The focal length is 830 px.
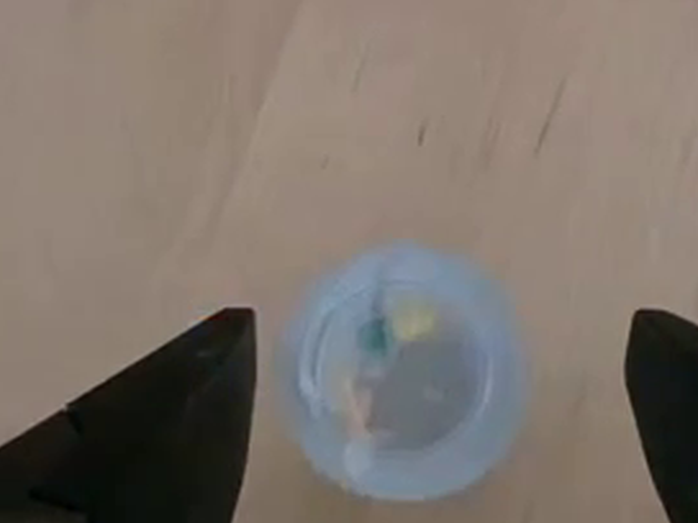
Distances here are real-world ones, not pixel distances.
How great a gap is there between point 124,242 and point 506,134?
0.276 ft

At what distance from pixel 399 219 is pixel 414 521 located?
0.197ft

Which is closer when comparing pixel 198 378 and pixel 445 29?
pixel 198 378

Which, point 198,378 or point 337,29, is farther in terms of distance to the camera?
point 337,29

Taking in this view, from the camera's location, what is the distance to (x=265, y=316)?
172mm

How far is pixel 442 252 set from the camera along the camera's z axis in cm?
17.0

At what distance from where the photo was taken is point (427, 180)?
0.17 m

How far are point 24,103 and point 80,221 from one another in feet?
0.10

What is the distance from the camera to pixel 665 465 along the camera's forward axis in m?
0.09

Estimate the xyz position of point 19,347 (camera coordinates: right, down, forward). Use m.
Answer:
(-0.068, 0.018, 0.174)

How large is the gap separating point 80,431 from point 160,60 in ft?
0.41

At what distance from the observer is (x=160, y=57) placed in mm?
184

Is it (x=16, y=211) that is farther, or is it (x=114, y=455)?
(x=16, y=211)

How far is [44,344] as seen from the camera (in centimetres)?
17.4

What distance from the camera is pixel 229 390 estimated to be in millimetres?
96

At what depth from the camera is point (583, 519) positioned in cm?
16.1

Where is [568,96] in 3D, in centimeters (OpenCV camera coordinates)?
(4.7, -3.5, 17.5)

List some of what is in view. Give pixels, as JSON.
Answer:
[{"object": "tiny clear bottle", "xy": [404, 378]}]
